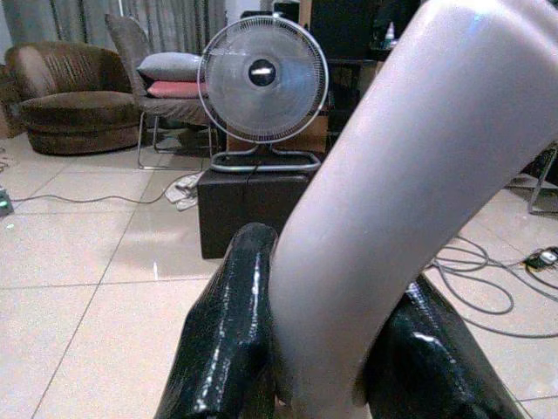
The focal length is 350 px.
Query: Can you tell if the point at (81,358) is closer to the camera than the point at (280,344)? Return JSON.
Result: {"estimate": false}
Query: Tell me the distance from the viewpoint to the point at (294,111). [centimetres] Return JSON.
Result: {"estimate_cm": 110}
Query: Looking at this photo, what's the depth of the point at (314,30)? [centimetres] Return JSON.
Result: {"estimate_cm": 120}
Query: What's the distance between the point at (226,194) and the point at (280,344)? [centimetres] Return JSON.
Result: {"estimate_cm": 103}
